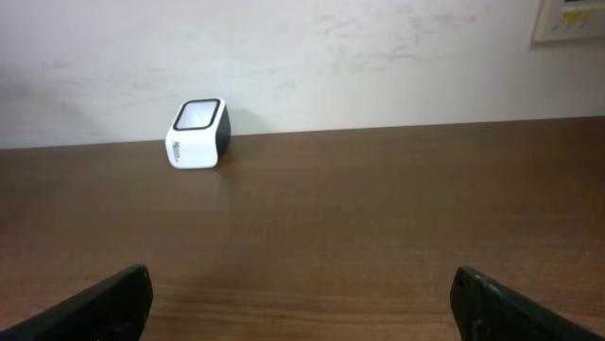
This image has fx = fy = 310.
Is the surface at <111, 268> farther from the camera than the surface at <260, 103>, or is it the other way around? the surface at <260, 103>
Could you estimate how far the surface at <91, 33> is from the camera? Spell it out. fifty-eight centimetres
Find the real distance, not the image one, between the surface at <100, 82> and the surface at <111, 268>. Spell it out. forty-five centimetres
The surface at <95, 202> is less than 98 centimetres from camera, true? yes
How far away does the surface at <100, 82> sit from the point where this was shot? Spell it out. sixty-two centimetres
distance from camera to the surface at <496, 205>? Spell it out. thirty-seven centimetres
what depth is the surface at <578, 311> at
Spell it out. twenty-five centimetres
What is the true 3D distance from the surface at <91, 33> to the surface at <496, 205>? Spell it out. seventy-three centimetres
